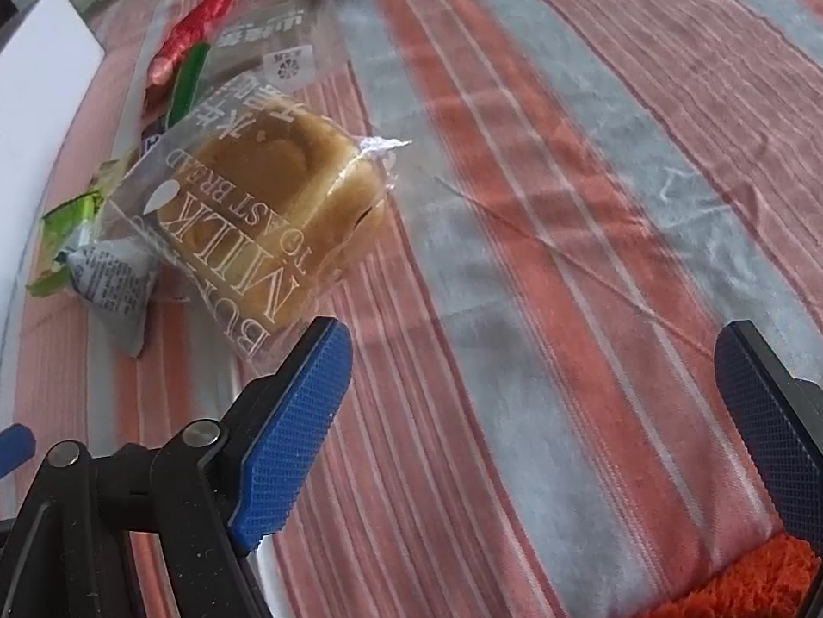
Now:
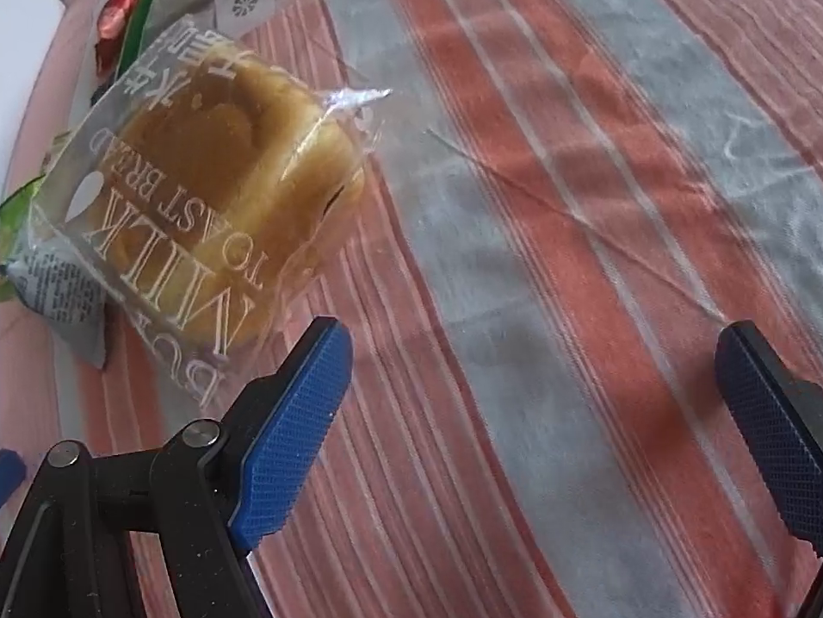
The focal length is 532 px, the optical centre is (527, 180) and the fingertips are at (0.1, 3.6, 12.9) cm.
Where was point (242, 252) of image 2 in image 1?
[294, 243]
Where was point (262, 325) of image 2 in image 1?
[299, 307]
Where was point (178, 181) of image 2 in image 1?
[246, 190]
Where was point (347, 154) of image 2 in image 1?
[374, 186]
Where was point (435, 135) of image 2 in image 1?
[440, 181]
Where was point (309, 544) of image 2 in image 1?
[315, 494]
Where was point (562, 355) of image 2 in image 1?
[529, 340]
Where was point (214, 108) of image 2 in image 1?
[275, 142]
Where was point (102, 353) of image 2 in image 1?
[140, 344]
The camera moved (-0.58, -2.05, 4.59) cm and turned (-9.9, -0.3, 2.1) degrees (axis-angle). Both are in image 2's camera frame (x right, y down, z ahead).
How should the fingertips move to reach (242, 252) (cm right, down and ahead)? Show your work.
In image 1: (294, 243)
Lens distortion: large, but it has little effect on this depth
Corrected for the turn = (294, 243) rotated by (9.9, 0.3, -2.1) degrees = (300, 159)
Disparity in y = 159 - 252 = -93 px
Pixels from centre = 159 - 180 = -21 px
Depth = (focal length * move down - pixels from centre * move ahead) / disparity = (532 * (-2.05) - (-21) * 4.59) / (-93) = (-1090.6 - (-96.39)) / (-93) = -994.21 / (-93) = 10.7 cm
Right of the camera ≈ -6.4 cm
Down from the camera ≈ 1.6 cm
From the fingertips = (right, down, depth) - fingertips = (-6.4, 1.6, 10.7) - (0.1, 3.6, 12.9) = (-6.5, -2.0, -2.2) cm
If I closed now, would that point be between the fingertips? no
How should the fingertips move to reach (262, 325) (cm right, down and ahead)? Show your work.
In image 1: (299, 307)
Lens distortion: large, but it has little effect on this depth
Corrected for the turn = (299, 307) rotated by (9.9, 0.3, -2.1) degrees = (311, 221)
Disparity in y = 221 - 325 = -104 px
Pixels from centre = 221 - 180 = 41 px
Depth = (focal length * move down - pixels from centre * move ahead) / disparity = (532 * (-2.05) - 41 * 4.59) / (-104) = (-1090.6 - 188.19) / (-104) = -1278.79 / (-104) = 12.3 cm
Right of the camera ≈ -6.9 cm
Down from the camera ≈ 3.8 cm
From the fingertips = (right, down, depth) - fingertips = (-6.9, 3.8, 12.3) - (0.1, 3.6, 12.9) = (-7.0, 0.2, -0.6) cm
If I closed now, would that point be between the fingertips? no
